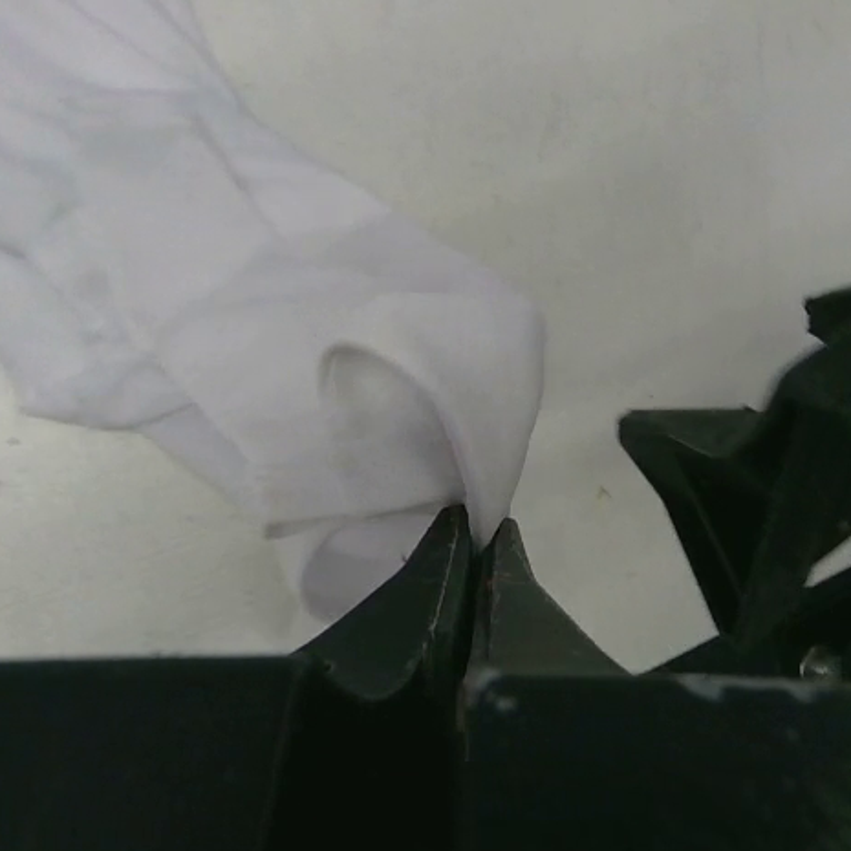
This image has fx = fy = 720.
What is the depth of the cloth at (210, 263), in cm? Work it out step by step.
Actual size ≈ 16.4 cm
Edges: (71, 421), (305, 156)
Size in the image = sqrt((305 - 71)^2 + (421 - 156)^2) = 354 px
Depth = focal length * actual size / size in the image = 720 * 16.4 / 354 = 33.4 cm
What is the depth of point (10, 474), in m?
0.32
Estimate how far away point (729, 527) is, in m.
0.19
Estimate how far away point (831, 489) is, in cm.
14.2
